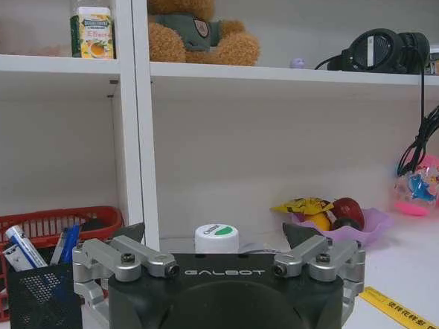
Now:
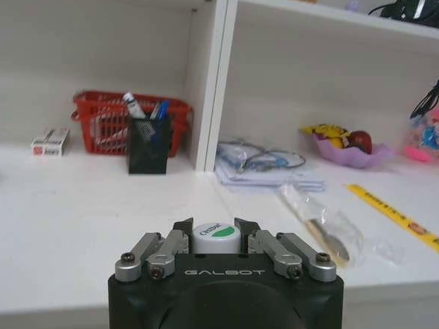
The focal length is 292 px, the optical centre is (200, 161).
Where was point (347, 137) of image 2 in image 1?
[331, 210]
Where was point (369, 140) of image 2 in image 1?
[358, 208]
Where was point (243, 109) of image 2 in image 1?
[199, 199]
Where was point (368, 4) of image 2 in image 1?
[311, 60]
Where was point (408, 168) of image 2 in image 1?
[411, 232]
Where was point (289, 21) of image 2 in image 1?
[229, 90]
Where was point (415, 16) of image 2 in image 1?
[368, 64]
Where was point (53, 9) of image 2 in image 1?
out of view
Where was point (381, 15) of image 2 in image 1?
[329, 69]
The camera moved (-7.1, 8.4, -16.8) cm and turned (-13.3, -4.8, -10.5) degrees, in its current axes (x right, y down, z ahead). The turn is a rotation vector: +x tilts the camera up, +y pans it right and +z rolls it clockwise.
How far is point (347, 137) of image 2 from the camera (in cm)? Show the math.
Match in image 1: (331, 210)
Lens distortion: small
Without the rotation = (331, 210) rotated by (13.3, 4.8, 10.5) degrees = (353, 168)
Shift in y = 168 - 137 = 31 px
Pixels from centre = 168 - 161 = 7 px
Depth = (focal length * move down - pixels from centre * move ahead) / shift = (292 * 8.4 - 7 * (-16.8)) / 31 = (2452.8 - (-117.6)) / 31 = 2570.4 / 31 = 82.9 cm
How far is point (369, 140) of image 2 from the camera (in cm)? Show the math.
Match in image 1: (358, 208)
Lens distortion: small
Without the rotation = (358, 208) rotated by (13.3, 4.8, 10.5) degrees = (382, 172)
Shift in y = 172 - 140 = 32 px
Pixels from centre = 172 - 161 = 11 px
Depth = (focal length * move down - pixels from centre * move ahead) / shift = (292 * 8.4 - 11 * (-16.8)) / 32 = (2452.8 - (-184.8)) / 32 = 2637.6 / 32 = 82.4 cm
